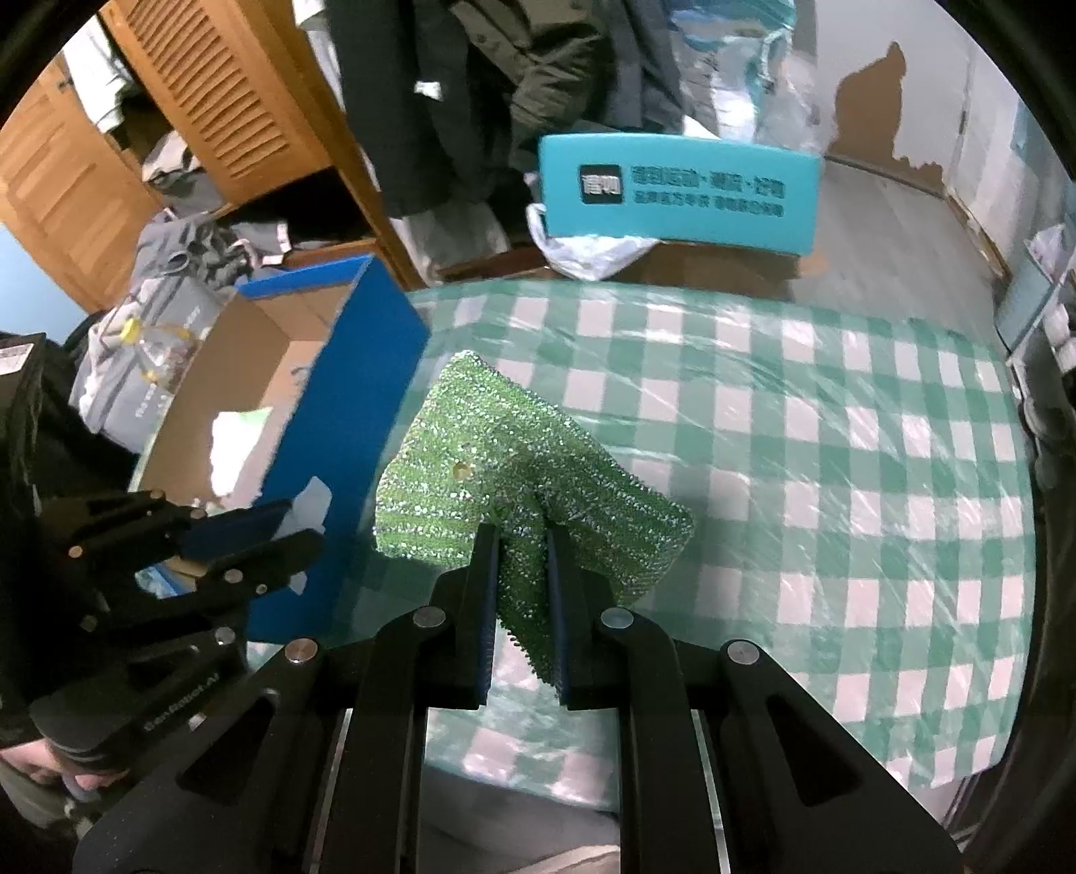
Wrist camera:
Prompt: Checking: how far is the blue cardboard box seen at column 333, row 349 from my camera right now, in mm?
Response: 273 millimetres.

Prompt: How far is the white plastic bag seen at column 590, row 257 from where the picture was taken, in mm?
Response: 480 millimetres.

